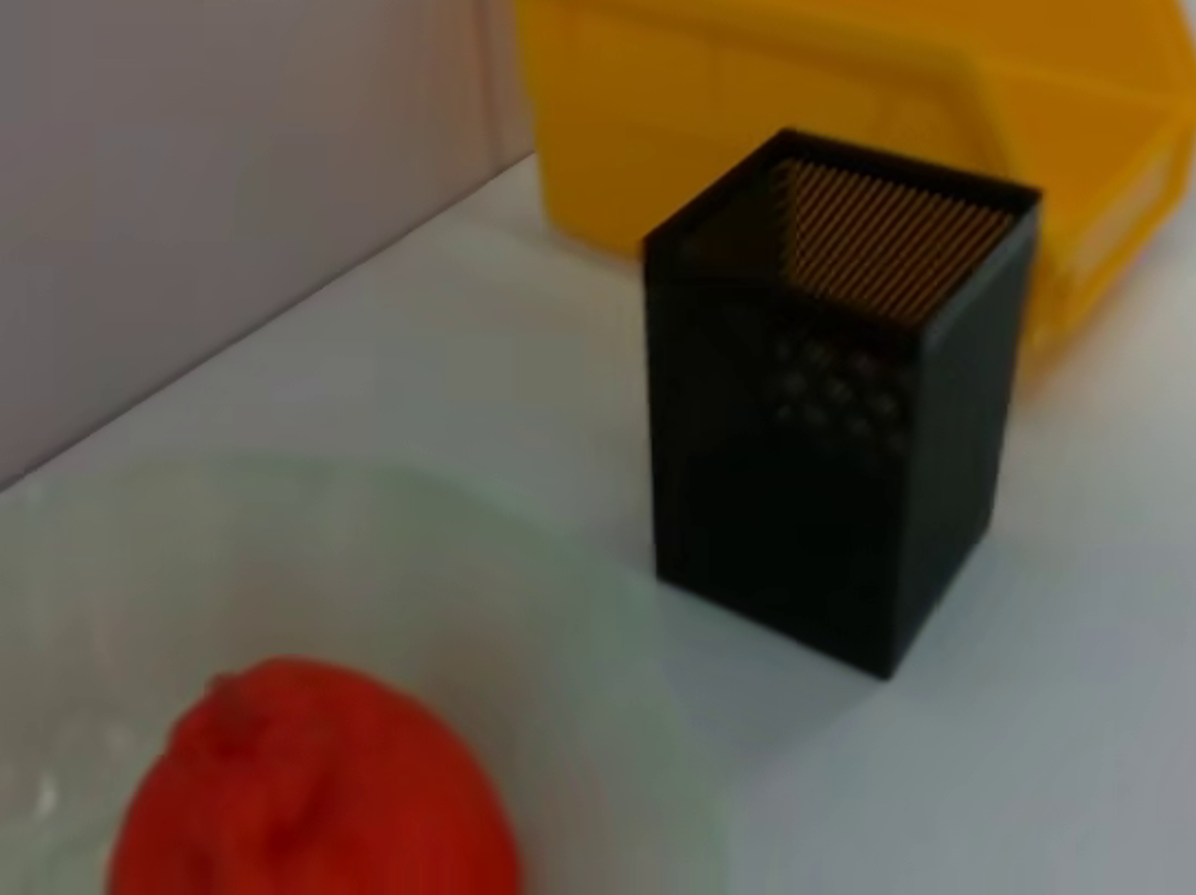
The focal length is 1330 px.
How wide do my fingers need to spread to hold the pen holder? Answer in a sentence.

A grasp on the pen holder requires a jaw opening of about 9.7 centimeters.

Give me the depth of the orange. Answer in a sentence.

The distance between the lens and the orange is 24.5 centimeters.

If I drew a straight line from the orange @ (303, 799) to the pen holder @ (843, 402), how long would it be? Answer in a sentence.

Measured point to point, the orange and the pen holder are 13.9 centimeters apart.

